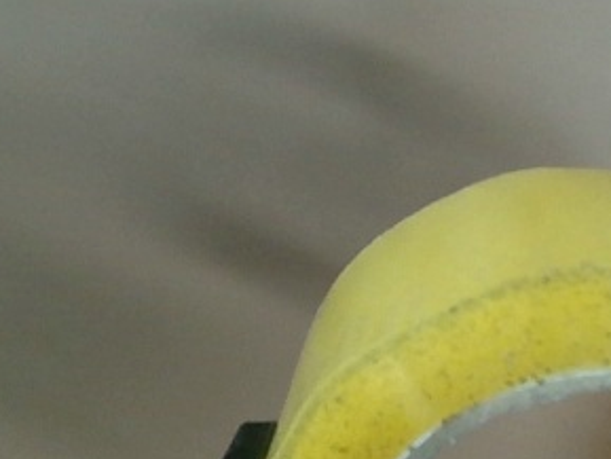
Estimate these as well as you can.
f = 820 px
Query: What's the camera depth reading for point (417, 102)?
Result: Approx. 34.2cm
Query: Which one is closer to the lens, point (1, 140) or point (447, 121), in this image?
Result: Point (447, 121)
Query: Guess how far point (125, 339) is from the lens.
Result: Approx. 40.7cm
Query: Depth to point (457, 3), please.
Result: Approx. 32.9cm
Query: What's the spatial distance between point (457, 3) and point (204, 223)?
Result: Approx. 15.1cm
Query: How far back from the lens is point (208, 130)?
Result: Approx. 37.2cm
